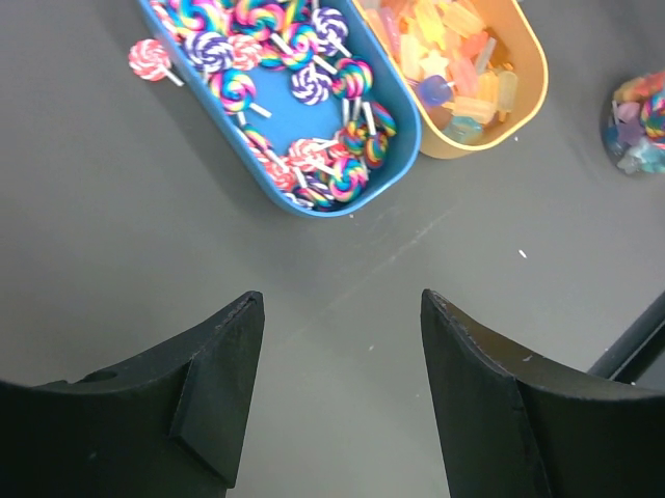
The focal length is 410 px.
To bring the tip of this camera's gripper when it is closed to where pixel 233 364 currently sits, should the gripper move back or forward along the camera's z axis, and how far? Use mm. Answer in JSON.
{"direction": "back", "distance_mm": 38}

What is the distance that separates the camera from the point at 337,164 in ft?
0.82

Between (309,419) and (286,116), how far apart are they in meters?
0.20

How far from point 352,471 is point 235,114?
0.25 m

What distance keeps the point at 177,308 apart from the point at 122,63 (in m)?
0.15

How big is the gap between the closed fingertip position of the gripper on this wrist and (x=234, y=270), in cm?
12.9

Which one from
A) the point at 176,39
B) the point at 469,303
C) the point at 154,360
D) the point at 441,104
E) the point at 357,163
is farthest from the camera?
the point at 469,303

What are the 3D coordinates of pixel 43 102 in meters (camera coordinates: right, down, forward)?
(-0.168, -0.084, 0.229)

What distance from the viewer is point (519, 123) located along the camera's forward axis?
26.2 cm

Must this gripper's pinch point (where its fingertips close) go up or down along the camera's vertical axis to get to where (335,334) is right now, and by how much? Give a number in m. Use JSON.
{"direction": "down", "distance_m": 0.039}

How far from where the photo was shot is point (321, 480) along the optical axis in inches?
10.92

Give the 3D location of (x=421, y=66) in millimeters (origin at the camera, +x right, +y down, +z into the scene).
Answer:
(58, -127, 280)

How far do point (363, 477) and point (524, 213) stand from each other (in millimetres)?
232

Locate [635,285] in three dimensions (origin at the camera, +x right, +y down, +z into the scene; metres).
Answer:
(0.260, 0.032, 0.350)

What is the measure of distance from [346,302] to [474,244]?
0.11 meters

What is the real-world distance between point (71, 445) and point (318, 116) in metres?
0.24

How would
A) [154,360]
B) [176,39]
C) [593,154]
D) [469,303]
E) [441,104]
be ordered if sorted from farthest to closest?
1. [593,154]
2. [469,303]
3. [441,104]
4. [176,39]
5. [154,360]

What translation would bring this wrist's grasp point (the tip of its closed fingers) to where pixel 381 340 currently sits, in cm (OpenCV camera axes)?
(3.0, 4.5, 13.8)

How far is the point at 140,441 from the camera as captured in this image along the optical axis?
6.2cm

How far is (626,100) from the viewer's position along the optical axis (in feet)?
1.05

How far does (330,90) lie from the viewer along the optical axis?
26.8 cm

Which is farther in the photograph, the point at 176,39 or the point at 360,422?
the point at 360,422

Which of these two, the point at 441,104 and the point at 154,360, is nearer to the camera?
the point at 154,360

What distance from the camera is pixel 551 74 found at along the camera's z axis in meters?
0.32

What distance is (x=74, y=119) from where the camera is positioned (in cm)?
23.4

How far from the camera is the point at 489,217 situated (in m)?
0.31
